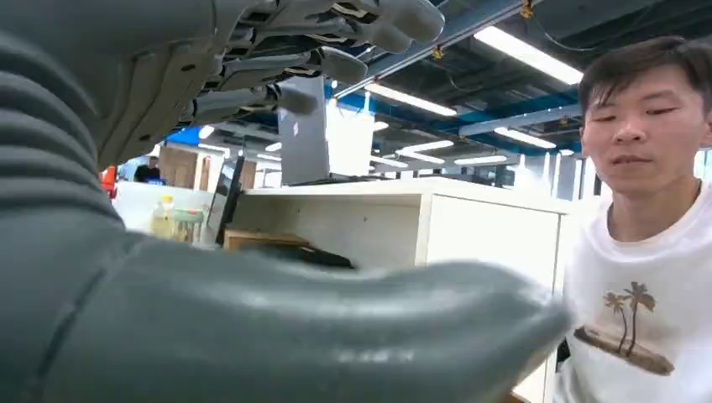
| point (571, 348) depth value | 62.5 centimeters |
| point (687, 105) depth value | 46.8 centimeters |
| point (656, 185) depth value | 50.0 centimeters |
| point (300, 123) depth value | 65.4 centimeters |
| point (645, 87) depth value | 48.1 centimeters |
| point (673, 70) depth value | 47.1 centimeters |
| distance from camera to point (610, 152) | 51.1 centimeters |
